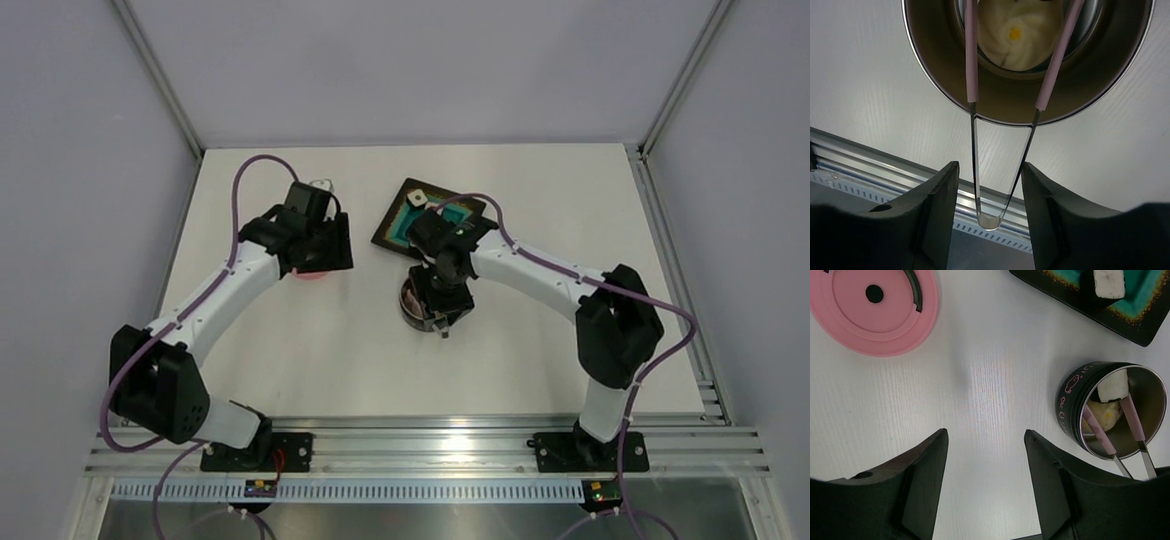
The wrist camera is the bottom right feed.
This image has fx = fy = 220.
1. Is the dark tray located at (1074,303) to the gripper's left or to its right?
With respect to the fingers, the dark tray located at (1074,303) is located on the right.
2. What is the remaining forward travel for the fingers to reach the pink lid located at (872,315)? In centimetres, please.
The along-axis distance from the fingertips to the pink lid located at (872,315) works out to 12.9 centimetres.
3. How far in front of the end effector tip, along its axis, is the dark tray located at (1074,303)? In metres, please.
In the gripper's forward direction, the gap from the tips to the dark tray located at (1074,303) measures 0.171 metres.
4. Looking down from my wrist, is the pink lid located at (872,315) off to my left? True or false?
True.
